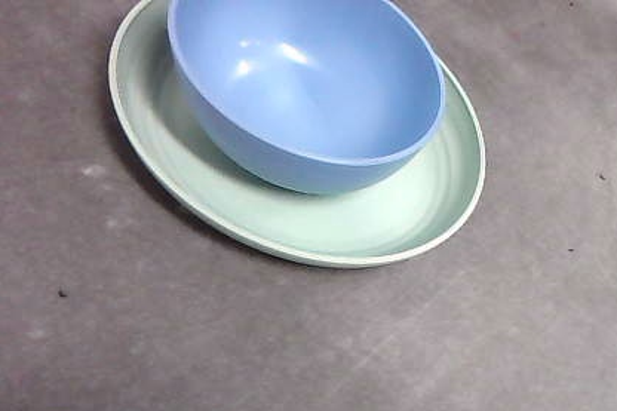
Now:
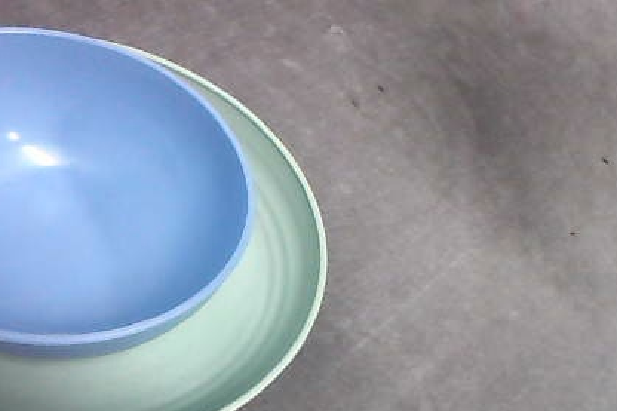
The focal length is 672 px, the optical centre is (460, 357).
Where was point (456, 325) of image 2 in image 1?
[456, 343]
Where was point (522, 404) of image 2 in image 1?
out of view
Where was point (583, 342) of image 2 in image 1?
[583, 357]
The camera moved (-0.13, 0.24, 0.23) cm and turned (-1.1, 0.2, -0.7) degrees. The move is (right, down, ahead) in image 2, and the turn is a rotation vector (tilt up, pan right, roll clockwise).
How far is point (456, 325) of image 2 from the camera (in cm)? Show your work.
In image 1: (456, 343)
Lens distortion: small
Without the rotation = (456, 343) rotated by (1.1, -0.2, 0.7) degrees = (454, 330)
Parallax in y = 330 - 325 = 5 px, too small to triangulate
Depth by eye ≈ 36.4 cm
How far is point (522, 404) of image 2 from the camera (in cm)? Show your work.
In image 1: out of view, so can't triangulate
Depth by eye ≈ 36.1 cm
